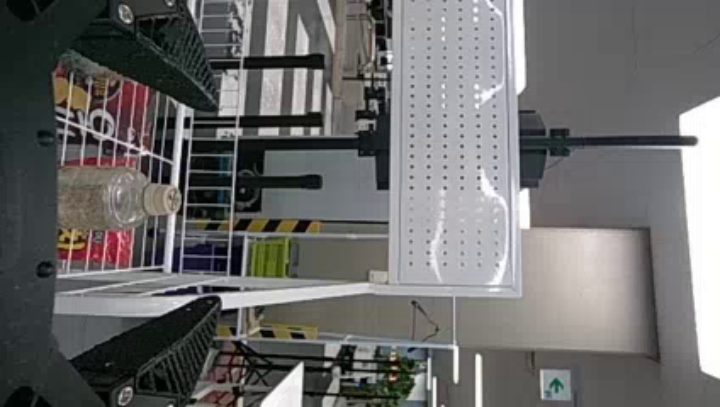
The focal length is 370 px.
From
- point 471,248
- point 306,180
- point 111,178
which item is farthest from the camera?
point 306,180

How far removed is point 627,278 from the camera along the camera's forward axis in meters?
2.05

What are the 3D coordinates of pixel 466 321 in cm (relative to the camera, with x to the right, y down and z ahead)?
(58.2, 69.2, 212.8)

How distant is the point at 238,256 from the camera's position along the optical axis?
1984mm

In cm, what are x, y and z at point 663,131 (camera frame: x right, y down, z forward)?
(166.3, -39.5, 204.1)

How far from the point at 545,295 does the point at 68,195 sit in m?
2.24

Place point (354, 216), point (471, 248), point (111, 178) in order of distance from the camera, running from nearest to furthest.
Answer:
point (111, 178)
point (471, 248)
point (354, 216)

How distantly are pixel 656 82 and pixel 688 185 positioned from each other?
748mm

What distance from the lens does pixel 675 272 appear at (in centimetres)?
188.3

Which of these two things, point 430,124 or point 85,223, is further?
point 430,124

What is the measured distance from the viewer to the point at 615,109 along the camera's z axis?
2496 millimetres

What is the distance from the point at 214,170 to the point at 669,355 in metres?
2.65

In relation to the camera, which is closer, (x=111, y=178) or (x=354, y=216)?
(x=111, y=178)

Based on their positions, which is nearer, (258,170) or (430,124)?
(430,124)

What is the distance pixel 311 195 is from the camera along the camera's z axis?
2.32 m

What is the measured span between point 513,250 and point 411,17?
397 mm

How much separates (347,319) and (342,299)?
0.396 feet

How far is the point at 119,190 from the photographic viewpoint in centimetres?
34.6

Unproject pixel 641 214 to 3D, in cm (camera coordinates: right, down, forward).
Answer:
(163.2, 7.5, 216.5)

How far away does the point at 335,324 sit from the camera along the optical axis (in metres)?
2.17

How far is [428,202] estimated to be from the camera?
0.55 metres

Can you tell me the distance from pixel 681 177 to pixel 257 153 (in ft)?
7.87

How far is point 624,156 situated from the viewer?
2377 mm
